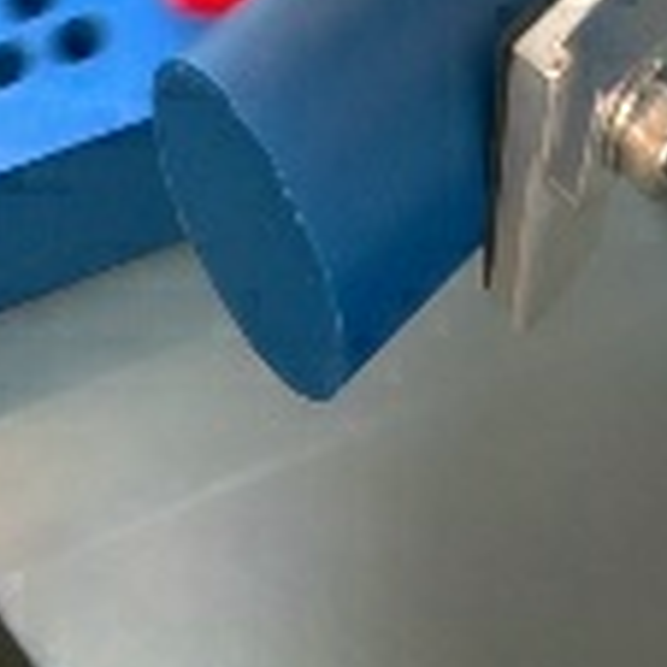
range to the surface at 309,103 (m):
0.108
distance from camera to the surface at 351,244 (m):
0.108
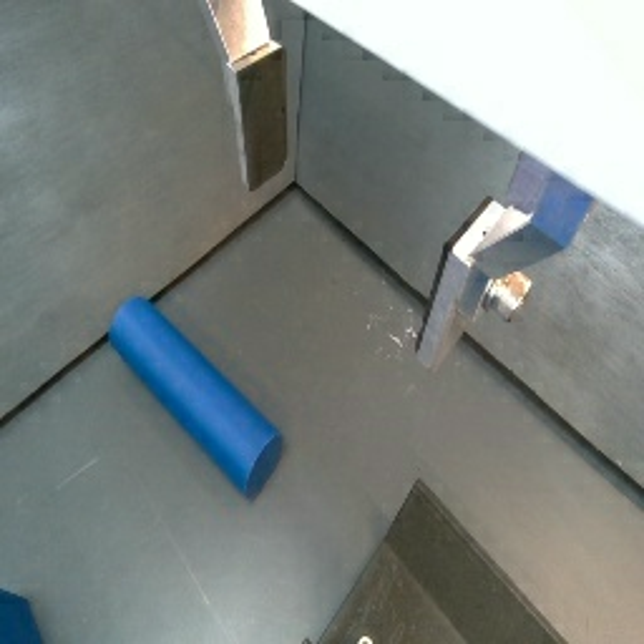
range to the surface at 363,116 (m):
0.387
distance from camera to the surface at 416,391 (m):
0.320
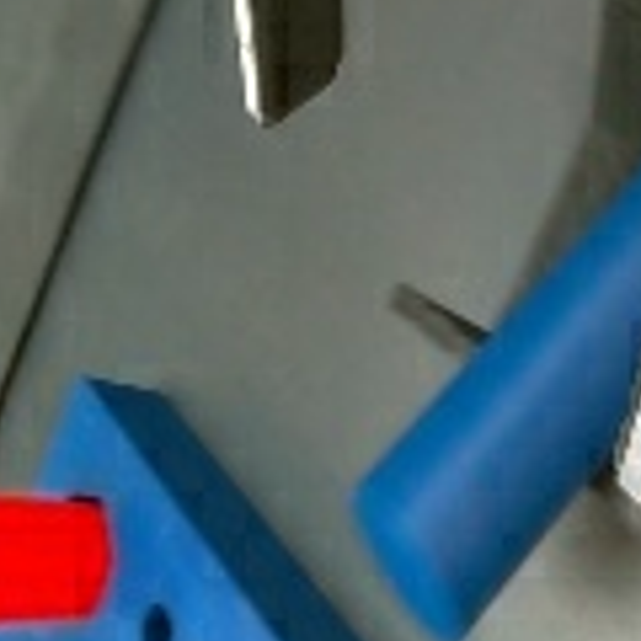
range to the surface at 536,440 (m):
0.203
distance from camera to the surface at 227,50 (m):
0.435
